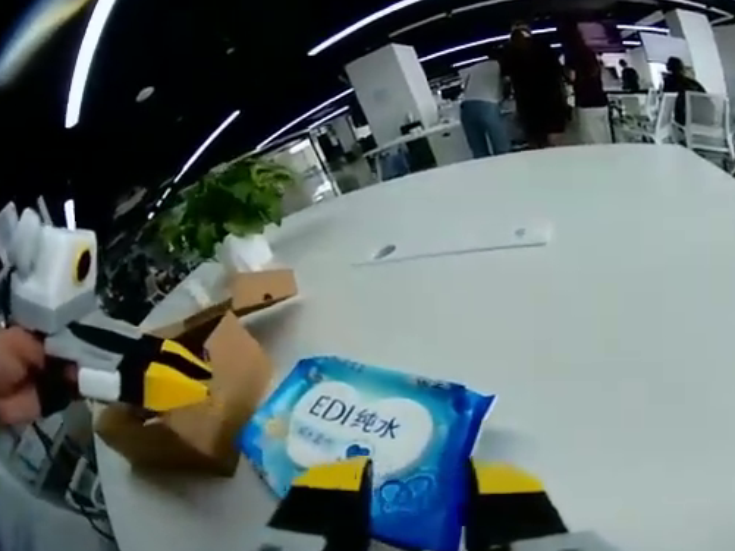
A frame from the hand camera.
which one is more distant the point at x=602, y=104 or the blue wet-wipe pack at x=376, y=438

That would be the point at x=602, y=104.

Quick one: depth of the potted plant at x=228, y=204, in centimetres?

About 68.0 cm.

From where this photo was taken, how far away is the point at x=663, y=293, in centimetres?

Somewhere near 17.6 cm.

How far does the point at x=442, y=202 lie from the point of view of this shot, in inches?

Looks like 23.9 in.

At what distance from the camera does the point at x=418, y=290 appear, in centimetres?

I'd estimate 35.7 cm.

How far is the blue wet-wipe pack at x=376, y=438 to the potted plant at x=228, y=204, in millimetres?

They're about 675 mm apart.

